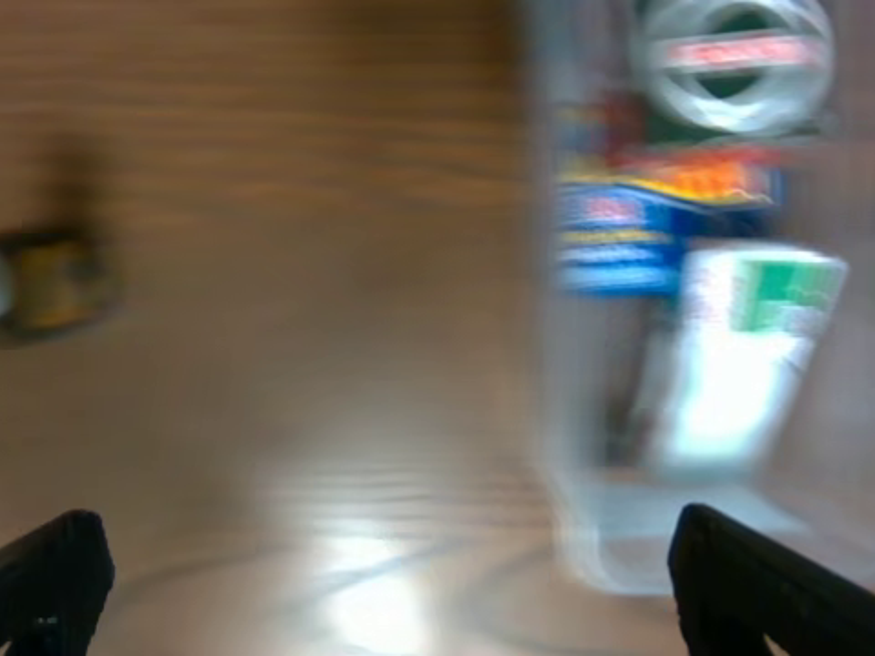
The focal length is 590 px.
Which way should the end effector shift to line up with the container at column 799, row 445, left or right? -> That's right.
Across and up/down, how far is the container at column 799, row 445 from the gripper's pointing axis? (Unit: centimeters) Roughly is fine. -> It's 23 centimeters to the right and 12 centimeters down.
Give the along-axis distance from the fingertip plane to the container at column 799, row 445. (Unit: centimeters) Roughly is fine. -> Something like 19 centimeters.
